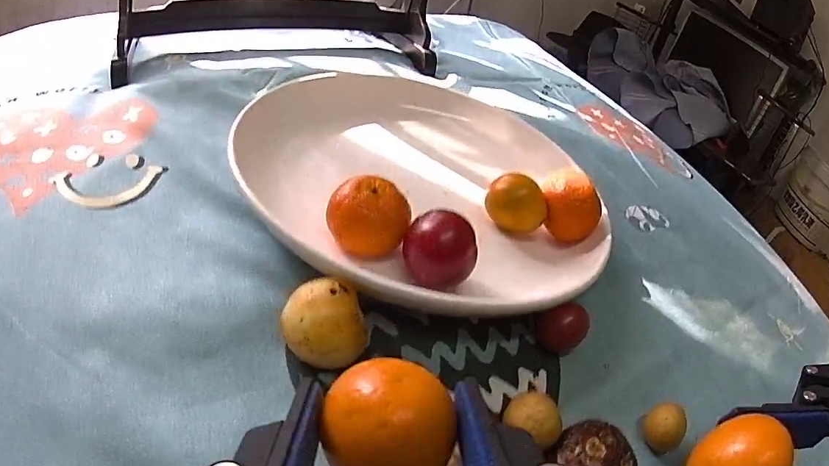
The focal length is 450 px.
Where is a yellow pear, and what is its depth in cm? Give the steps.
Pixel: (324, 321)
Edge pixels: (283, 338), (362, 312)
Size in the image = √((362 − 283)² + (338 − 312)²) = 83 px
Real size ≈ 3.5 cm
Distance = focal length × real size / size in the image = 450 × 3.5 / 83 = 19.0 cm
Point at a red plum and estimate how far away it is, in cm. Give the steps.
Pixel: (440, 248)
Edge pixels: (401, 250), (477, 250)
Size in the image = 477 − 401 = 76 px
Real size ≈ 3.8 cm
Distance = focal length × real size / size in the image = 450 × 3.8 / 76 = 22.5 cm
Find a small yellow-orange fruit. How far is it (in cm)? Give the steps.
Pixel: (516, 202)
Edge pixels: (497, 177), (534, 231)
Size in the image = √((534 − 497)² + (231 − 177)²) = 65 px
Real size ≈ 4.1 cm
Distance = focal length × real size / size in the image = 450 × 4.1 / 65 = 28.4 cm
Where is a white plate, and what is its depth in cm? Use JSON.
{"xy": [284, 140], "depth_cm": 29.9}
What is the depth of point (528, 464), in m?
0.084
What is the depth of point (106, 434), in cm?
14.9
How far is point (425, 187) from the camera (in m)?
0.307
